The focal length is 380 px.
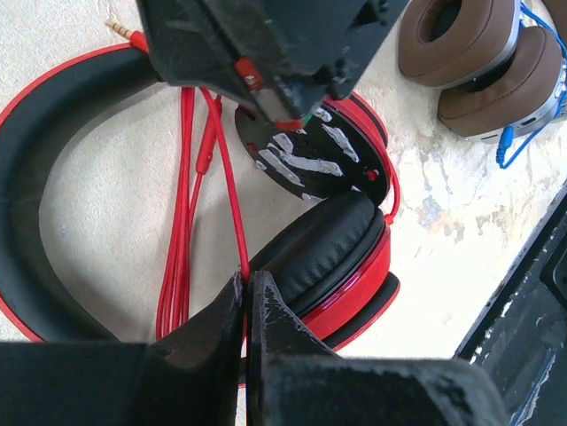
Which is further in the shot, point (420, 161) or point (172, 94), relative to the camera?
point (420, 161)

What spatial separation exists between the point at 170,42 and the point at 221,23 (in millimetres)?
62

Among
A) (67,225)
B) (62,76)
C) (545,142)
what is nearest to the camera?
(62,76)

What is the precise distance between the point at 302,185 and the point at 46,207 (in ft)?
0.437

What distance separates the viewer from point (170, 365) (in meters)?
0.041

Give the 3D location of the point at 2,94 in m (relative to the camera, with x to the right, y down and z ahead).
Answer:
(-0.138, -0.058, 0.183)

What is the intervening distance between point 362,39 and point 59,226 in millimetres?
171

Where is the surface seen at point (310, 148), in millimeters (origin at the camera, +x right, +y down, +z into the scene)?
(13, -31, 186)

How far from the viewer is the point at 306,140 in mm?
182

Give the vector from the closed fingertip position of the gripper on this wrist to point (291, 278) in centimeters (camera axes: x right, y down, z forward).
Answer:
(1.4, -0.1, 0.3)

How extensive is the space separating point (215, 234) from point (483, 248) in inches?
8.42

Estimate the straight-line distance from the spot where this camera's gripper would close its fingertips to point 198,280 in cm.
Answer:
7.4

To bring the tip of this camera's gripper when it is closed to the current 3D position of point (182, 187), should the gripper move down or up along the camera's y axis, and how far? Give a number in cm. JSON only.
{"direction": "up", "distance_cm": 4.0}

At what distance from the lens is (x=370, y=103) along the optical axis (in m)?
0.271

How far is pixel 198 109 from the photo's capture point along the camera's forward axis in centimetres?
22.1

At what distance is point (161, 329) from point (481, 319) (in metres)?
0.237

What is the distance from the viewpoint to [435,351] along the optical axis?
27.3 centimetres

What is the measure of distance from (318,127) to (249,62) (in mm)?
96

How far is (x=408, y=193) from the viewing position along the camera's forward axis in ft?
0.909

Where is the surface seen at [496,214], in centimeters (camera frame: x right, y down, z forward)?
(17.3, 0.1, 31.1)

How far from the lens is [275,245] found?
6.77 inches

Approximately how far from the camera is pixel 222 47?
0.254 feet

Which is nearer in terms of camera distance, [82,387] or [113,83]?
[82,387]

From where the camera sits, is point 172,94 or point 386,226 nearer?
point 386,226

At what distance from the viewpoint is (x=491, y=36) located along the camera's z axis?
23.0cm

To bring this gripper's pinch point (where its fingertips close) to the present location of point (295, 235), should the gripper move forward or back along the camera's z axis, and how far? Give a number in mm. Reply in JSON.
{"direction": "forward", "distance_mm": 23}

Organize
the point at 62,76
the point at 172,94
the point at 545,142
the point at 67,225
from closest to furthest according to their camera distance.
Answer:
the point at 62,76 < the point at 67,225 < the point at 172,94 < the point at 545,142
